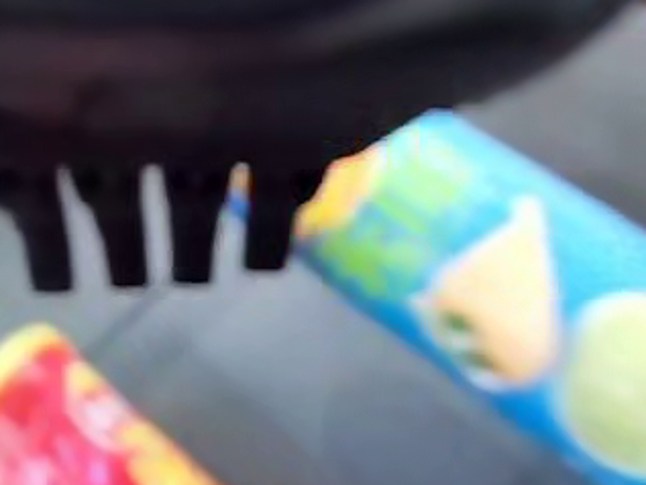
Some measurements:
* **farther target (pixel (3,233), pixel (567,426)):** Pixel (3,233).
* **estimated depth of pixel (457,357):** 195 mm.
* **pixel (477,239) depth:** 186 mm.
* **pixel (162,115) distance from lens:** 61 mm.
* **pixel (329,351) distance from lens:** 325 mm.
